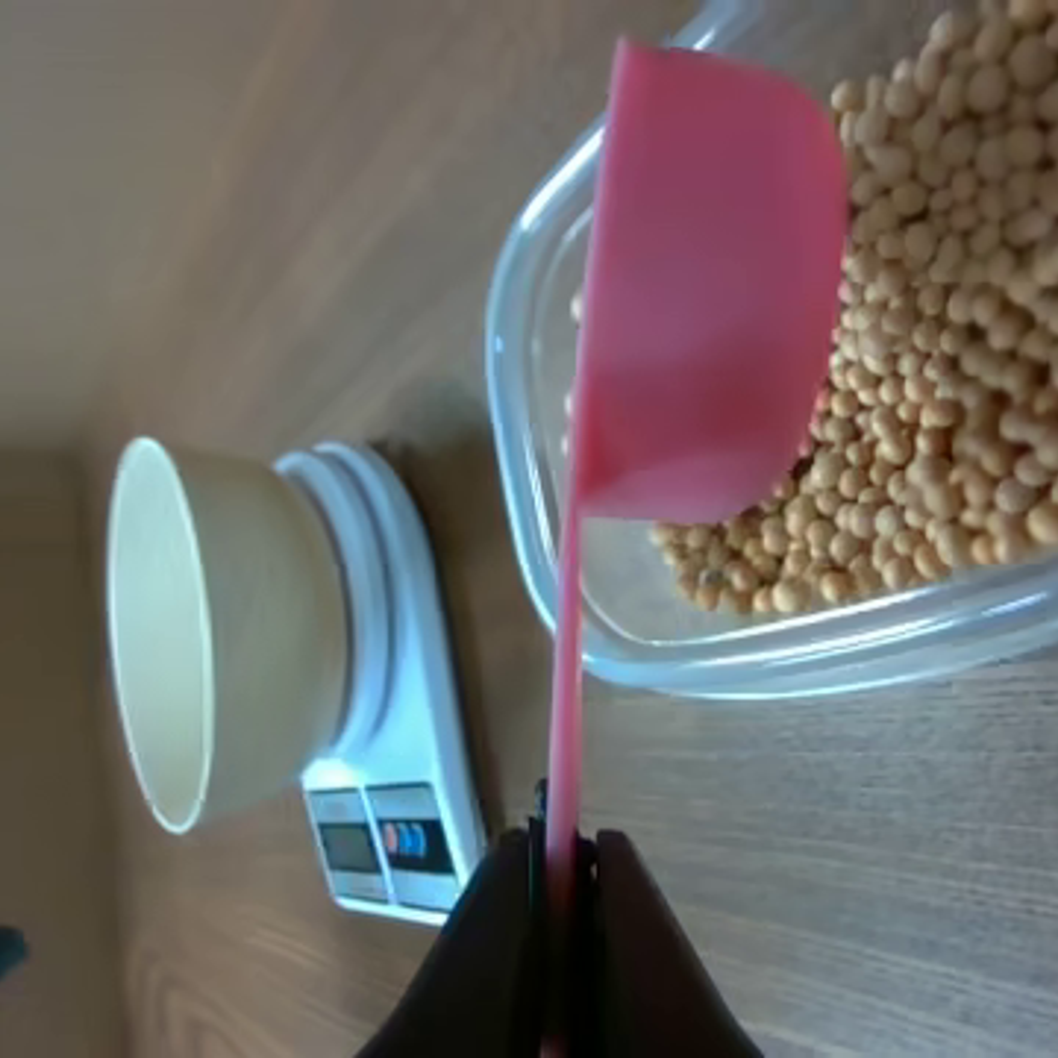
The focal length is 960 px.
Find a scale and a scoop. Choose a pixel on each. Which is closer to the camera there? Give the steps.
Scale: pixel (389, 797), depth ≈ 41.3 cm
Scoop: pixel (724, 207), depth ≈ 12.0 cm
Compare the depths: 12.0 < 41.3
Answer: scoop
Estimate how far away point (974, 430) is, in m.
0.168
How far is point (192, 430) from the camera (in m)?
0.701
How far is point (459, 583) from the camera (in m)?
0.398
